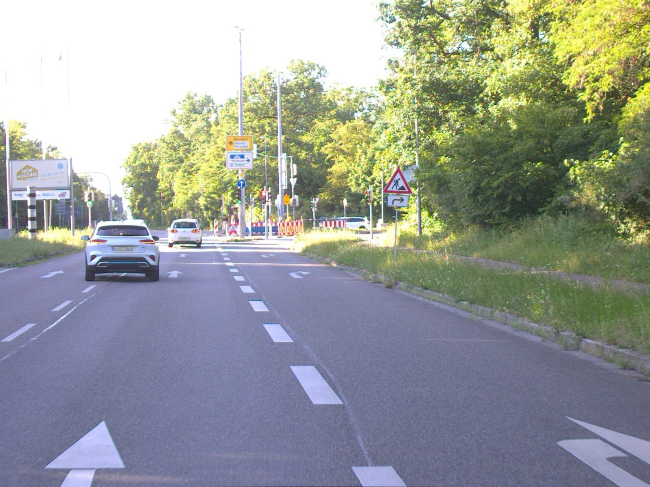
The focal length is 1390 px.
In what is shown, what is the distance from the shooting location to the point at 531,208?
5113 cm

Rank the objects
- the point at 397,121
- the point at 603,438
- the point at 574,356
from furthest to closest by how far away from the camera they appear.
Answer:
1. the point at 397,121
2. the point at 574,356
3. the point at 603,438

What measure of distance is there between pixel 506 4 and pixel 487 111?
15.5 ft

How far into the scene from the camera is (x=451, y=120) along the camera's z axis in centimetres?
6060

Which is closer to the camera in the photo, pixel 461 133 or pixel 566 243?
pixel 566 243

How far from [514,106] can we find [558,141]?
565 cm

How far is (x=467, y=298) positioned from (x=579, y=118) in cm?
2894

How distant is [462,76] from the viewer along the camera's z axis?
59822 millimetres

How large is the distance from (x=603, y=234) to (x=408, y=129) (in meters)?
24.3

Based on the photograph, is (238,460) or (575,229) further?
(575,229)

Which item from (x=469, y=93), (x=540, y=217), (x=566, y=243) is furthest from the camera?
(x=469, y=93)

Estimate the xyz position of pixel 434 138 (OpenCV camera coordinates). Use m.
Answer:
(4.88, -4.68, 62.23)

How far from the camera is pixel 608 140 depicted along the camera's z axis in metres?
49.6

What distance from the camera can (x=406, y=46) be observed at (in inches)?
2541

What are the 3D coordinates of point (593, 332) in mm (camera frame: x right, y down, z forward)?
(3248, 1076, 16838)

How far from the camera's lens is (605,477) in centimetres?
842

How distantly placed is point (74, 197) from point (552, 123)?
1229 inches

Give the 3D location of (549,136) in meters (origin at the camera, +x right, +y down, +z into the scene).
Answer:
(8.07, -3.83, 50.12)

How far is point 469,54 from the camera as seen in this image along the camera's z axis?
208 ft

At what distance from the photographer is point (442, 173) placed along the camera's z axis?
56940mm

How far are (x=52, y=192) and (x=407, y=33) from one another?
73.5ft

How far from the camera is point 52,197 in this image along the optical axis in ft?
241

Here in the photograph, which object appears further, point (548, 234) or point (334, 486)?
point (548, 234)
